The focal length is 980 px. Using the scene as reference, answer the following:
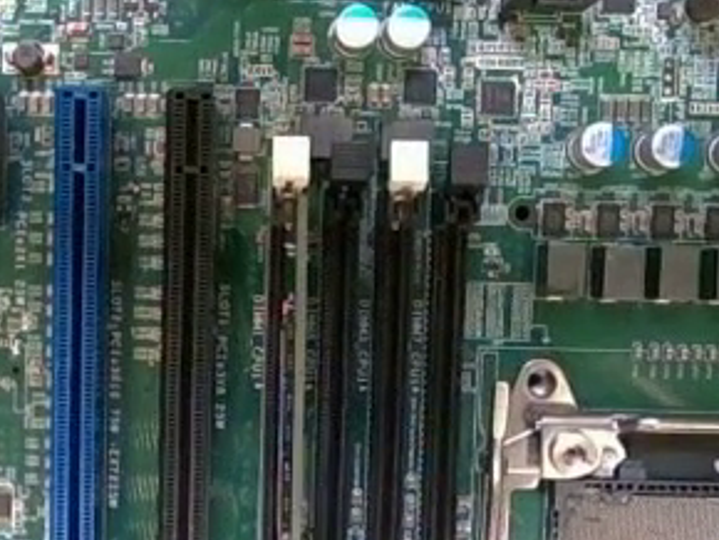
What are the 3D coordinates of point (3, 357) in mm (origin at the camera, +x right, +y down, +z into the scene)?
(-69, 17, 182)

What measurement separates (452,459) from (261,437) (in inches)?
1.44

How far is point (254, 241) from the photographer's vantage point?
0.188 meters

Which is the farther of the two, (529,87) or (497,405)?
(529,87)

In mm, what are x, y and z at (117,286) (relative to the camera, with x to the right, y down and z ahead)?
(-47, 3, 185)

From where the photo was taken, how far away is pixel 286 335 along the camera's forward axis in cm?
18.6

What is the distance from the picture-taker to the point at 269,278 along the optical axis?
187mm

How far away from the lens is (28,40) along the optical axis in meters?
0.181

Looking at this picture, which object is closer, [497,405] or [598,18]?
[497,405]

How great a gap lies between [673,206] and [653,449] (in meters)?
0.046

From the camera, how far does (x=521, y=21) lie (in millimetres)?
194

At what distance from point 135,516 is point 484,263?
83 mm

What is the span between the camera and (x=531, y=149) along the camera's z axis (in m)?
0.193

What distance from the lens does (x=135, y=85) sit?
186 mm

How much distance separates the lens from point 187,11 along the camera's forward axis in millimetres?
187

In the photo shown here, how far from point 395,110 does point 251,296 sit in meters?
0.045
